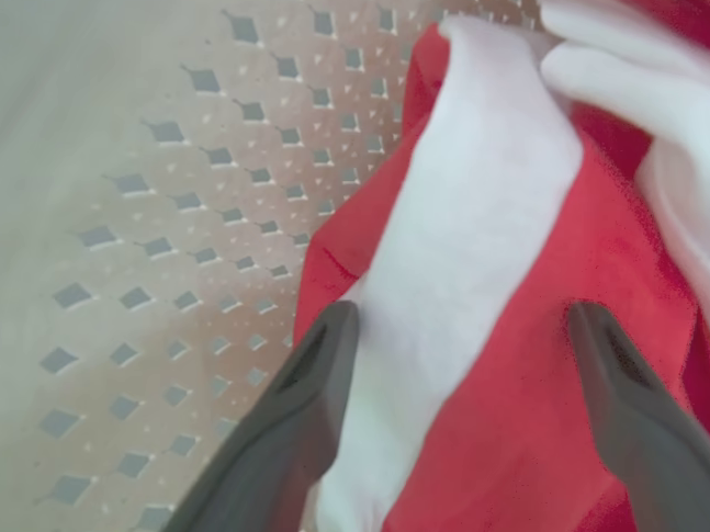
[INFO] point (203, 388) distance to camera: 0.183 m.
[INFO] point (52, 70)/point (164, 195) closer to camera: Point (52, 70).
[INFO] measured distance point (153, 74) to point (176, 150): 0.022 m.
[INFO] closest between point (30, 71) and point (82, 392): Point (30, 71).
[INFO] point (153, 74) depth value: 0.125 m.
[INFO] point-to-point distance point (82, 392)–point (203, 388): 0.038 m.
